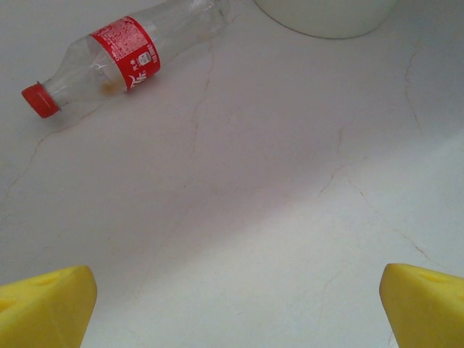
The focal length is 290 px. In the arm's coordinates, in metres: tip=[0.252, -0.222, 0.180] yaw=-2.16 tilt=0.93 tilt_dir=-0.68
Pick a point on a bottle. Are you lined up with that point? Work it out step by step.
Bottle: pixel (109, 61)
Spot straight below the gripper: (214, 305)
Gap right in the image ≈ -0.110 m
Gap up in the image ≈ 0.209 m
Image right, in the arm's axes = (cos(yaw), sin(yaw)) = (cos(-2.16), sin(-2.16)) = (-0.556, -0.831)
Image up, in the arm's axes = (-sin(yaw), cos(yaw)) = (0.831, -0.556)
Move = gap right · image right + gap up · image up = -0.110 · (-0.556, -0.831) + 0.209 · (0.831, -0.556) = (0.235, -0.025) m
Goal = tip + move = (0.252, -0.222) + (0.235, -0.025) = (0.487, -0.247) m
Distance to move = √(0.235² + (-0.025)²) = 0.236 m
Lined up (within 0.02 m)? 0.236 ≥ 0.02, so no
